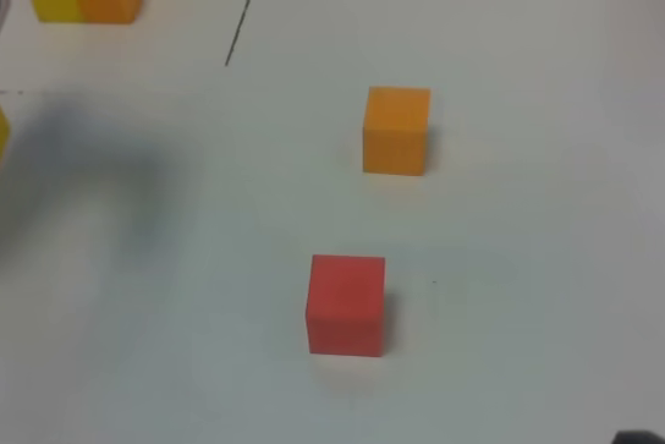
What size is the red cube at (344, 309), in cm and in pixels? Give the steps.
Physical size: about 5.3 cm
Edges: (343, 354), (346, 257)
Apparent size = sqrt((346 - 343)^2 + (354 - 257)^2) = 97 px
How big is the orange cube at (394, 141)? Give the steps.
Physical size: about 5.5 cm
Edges: (392, 174), (399, 89)
Apparent size = sqrt((399 - 392)^2 + (174 - 89)^2) = 85 px
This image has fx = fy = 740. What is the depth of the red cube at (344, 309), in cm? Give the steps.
Distance from the camera = focal length * physical size / apparent size = 740 * 5.3 / 97 = 40.4 cm
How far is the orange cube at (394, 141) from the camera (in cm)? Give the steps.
Distance from the camera = focal length * physical size / apparent size = 740 * 5.5 / 85 = 47.9 cm
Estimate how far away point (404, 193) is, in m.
0.490
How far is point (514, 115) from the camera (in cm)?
53.6
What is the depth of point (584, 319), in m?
0.424
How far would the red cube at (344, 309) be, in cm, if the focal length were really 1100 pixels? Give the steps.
Distance from the camera = focal length * physical size / apparent size = 1100 * 5.3 / 97 = 60.1 cm
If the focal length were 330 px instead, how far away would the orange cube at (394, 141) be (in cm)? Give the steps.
Distance from the camera = focal length * physical size / apparent size = 330 * 5.5 / 85 = 21.4 cm
